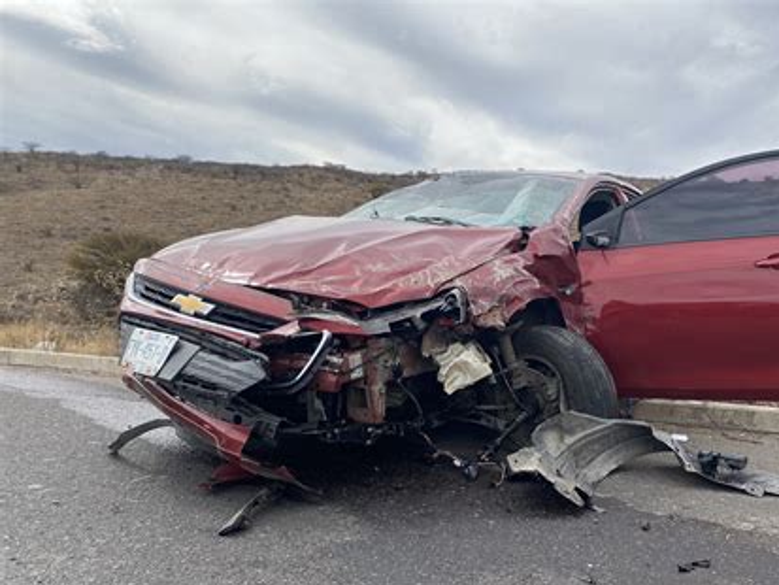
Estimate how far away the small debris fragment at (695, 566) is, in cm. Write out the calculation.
Endpoints: (677, 569), (711, 561)
True span ≈ 13.2 cm
Apparent span = sqrt((711 - 677)^2 + (569 - 561)^2) = 35 px
Focal length ≈ 710 px
Distance = focal length * true span / apparent span = 710 * 13.2 / 35 = 267.8 cm
